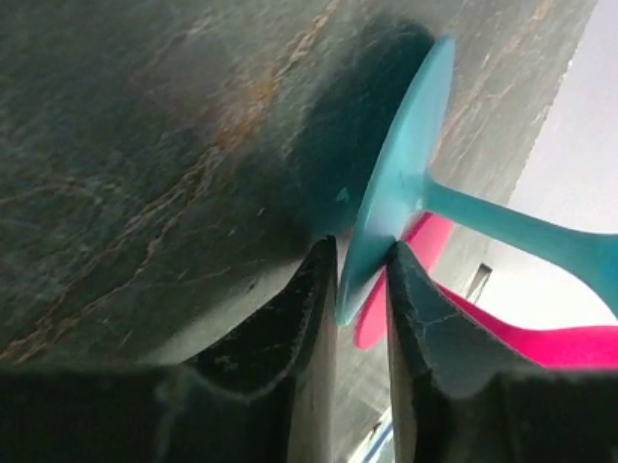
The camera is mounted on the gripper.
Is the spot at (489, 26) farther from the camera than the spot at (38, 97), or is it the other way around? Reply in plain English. From the camera's viewpoint, the farther of the spot at (489, 26) and the spot at (38, 97) is the spot at (489, 26).
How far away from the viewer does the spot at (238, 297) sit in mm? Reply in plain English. In this image, the depth of the spot at (238, 297) is roughly 131 mm.
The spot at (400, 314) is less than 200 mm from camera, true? yep
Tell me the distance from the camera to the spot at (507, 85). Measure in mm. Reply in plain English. The z-distance from the camera to the spot at (507, 85) is 226 mm.
